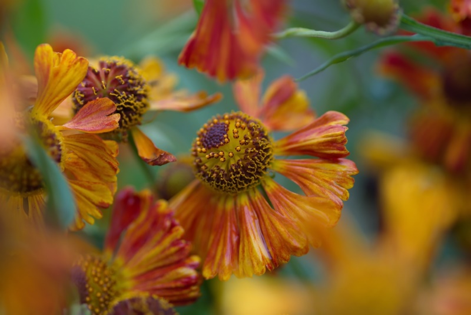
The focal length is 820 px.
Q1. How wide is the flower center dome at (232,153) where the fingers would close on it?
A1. Around 1.8 cm.

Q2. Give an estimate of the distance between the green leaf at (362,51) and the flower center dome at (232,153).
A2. Around 3.7 cm.

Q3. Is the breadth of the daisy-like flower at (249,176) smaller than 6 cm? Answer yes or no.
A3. Yes.

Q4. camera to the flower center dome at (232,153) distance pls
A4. Around 18.5 cm.

